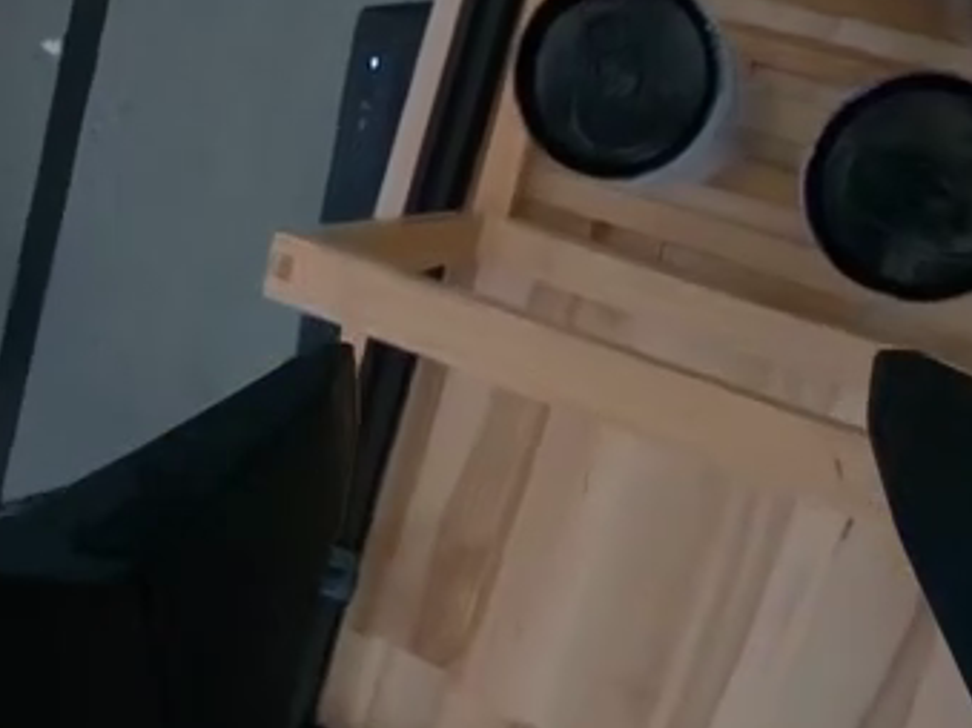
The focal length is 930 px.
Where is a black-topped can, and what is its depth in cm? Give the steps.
Location: (626, 73)
Edges: (514, 75), (735, 75)
Apparent span = 735 - 514 = 221 px
Actual span: about 5.7 cm
Depth = focal length * actual span / apparent span = 930 * 5.7 / 221 = 24.0 cm
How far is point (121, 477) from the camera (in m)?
0.070
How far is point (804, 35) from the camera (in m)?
0.373
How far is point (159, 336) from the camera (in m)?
1.430
